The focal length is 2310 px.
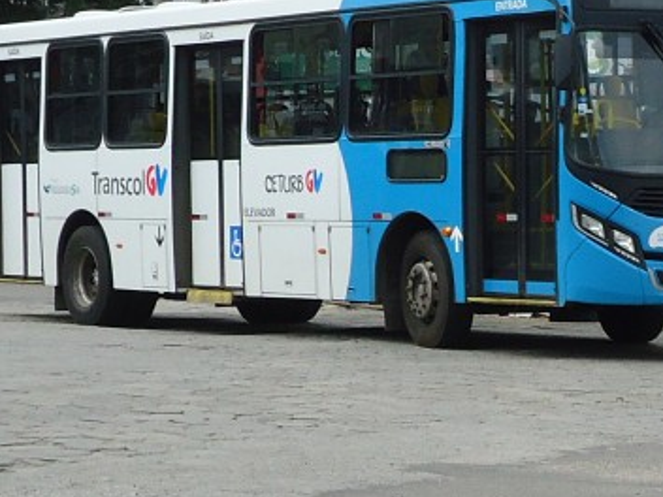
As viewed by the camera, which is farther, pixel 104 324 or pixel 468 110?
pixel 104 324

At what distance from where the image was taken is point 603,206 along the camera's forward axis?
17.2m

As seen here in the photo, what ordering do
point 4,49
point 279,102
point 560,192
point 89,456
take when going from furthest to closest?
point 4,49 → point 279,102 → point 560,192 → point 89,456

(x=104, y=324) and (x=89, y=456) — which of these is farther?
(x=104, y=324)

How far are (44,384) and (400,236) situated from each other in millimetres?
4463

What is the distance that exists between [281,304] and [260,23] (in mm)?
3700

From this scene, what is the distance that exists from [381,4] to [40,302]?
11.2m

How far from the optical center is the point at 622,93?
17436 mm

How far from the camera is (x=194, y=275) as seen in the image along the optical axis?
72.1ft

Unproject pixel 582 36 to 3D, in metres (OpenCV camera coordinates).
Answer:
(1.90, -1.60, 17.37)

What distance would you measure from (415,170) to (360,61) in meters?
1.32

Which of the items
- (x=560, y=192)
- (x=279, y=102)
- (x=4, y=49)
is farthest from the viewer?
(x=4, y=49)

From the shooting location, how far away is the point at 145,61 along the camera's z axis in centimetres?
2261

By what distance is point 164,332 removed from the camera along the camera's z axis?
2251 cm

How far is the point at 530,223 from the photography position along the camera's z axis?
17.9 metres

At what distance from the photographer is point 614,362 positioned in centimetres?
1783

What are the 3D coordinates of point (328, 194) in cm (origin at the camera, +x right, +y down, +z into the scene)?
(-2, -47, 2000)

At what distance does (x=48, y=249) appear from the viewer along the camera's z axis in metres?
24.1

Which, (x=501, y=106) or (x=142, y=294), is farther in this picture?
(x=142, y=294)

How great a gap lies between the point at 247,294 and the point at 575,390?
20.4 feet

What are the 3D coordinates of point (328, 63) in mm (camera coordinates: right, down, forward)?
(-25, -1616, 20059)

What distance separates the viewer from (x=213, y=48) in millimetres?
21641

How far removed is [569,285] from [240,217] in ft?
15.3
